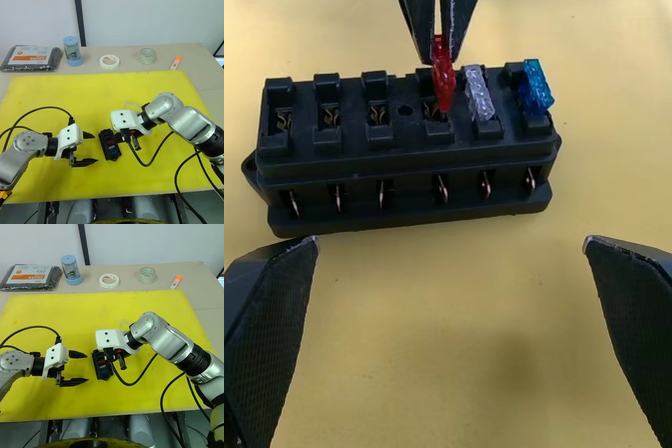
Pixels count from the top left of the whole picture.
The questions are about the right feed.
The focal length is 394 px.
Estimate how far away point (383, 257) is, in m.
0.13
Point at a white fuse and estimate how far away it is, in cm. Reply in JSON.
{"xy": [475, 93], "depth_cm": 12.3}
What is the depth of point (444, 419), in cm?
10.4
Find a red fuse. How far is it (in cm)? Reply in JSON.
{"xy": [443, 77], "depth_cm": 11.6}
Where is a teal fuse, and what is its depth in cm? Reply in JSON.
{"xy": [533, 87], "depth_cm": 11.9}
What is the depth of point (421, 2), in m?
0.10
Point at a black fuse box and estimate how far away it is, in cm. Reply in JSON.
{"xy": [400, 155], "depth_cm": 11.6}
